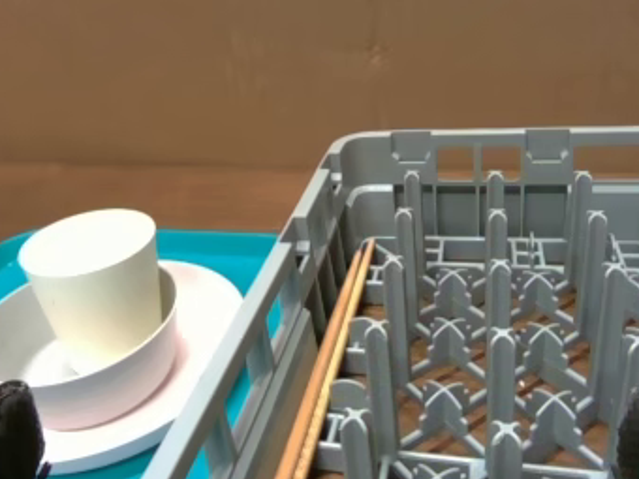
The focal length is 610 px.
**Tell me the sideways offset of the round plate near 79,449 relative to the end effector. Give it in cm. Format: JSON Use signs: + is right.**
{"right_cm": -12.9}

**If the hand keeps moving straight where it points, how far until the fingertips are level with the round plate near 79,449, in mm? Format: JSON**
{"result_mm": 157}

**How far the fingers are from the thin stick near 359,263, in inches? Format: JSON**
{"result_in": 13.5}

